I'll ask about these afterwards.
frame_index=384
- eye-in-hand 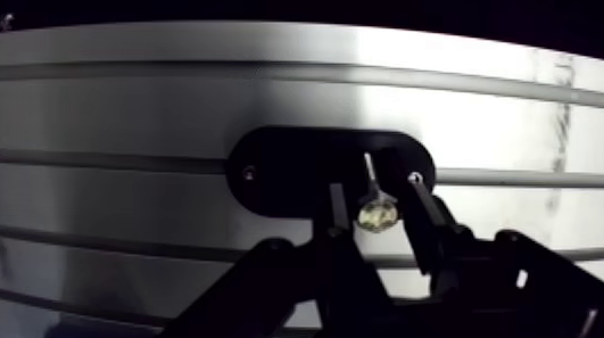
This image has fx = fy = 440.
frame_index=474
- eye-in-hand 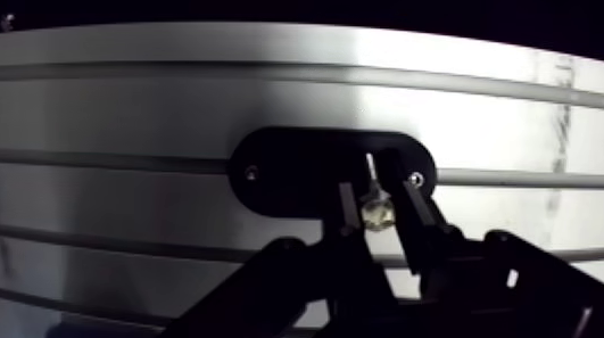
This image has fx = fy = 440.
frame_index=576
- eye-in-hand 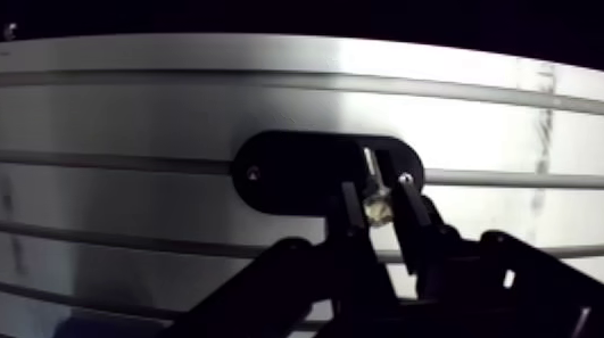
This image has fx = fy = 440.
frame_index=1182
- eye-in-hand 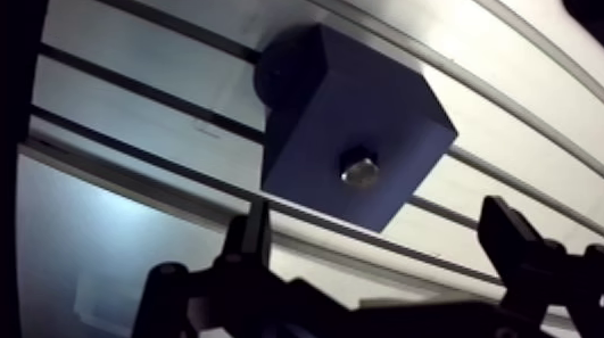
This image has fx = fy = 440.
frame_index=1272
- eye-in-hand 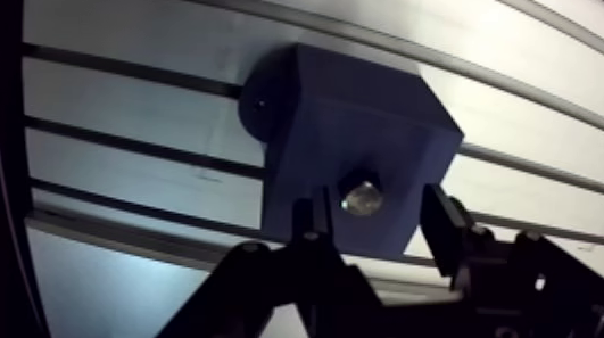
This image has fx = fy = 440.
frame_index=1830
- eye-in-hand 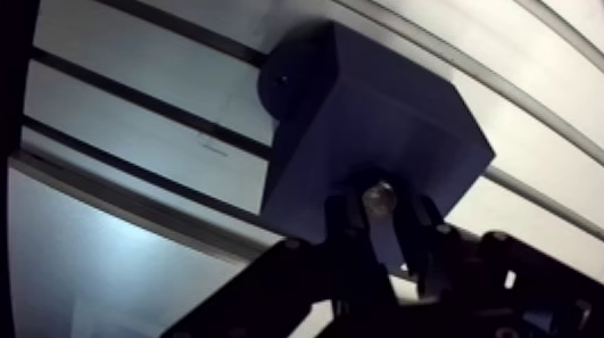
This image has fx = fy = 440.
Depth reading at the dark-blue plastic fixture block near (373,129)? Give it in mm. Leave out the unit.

164

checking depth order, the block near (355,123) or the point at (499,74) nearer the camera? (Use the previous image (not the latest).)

block near (355,123)

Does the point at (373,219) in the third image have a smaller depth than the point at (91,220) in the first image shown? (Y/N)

Y

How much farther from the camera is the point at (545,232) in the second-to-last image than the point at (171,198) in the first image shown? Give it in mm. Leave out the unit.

94

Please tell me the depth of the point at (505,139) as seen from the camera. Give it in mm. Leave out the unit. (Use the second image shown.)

220

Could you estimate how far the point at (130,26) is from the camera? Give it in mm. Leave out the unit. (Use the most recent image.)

214

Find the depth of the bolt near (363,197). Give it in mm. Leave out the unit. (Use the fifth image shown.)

186

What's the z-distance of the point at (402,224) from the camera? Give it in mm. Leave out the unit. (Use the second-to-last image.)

202

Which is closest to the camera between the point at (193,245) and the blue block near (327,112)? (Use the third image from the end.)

blue block near (327,112)

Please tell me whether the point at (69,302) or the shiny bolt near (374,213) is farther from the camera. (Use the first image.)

point at (69,302)

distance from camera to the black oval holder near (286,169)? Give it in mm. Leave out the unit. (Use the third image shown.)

231

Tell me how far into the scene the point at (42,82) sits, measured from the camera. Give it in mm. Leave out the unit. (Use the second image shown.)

211

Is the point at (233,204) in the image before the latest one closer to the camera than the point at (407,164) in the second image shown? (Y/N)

N

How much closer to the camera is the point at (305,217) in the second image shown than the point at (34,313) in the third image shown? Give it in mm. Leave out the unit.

45

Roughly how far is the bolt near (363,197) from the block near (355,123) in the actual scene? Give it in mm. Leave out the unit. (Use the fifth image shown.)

33

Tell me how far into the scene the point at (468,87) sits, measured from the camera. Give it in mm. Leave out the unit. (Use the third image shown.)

237

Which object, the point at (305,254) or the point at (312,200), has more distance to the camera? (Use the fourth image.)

point at (305,254)

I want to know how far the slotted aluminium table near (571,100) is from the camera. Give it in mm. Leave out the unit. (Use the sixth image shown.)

229

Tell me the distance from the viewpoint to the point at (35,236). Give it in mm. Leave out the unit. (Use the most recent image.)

283

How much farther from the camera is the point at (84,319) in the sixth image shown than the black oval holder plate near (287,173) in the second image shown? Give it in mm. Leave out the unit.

123

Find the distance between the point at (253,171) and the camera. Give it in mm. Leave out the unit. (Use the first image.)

213

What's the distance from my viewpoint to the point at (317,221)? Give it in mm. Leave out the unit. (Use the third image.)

250

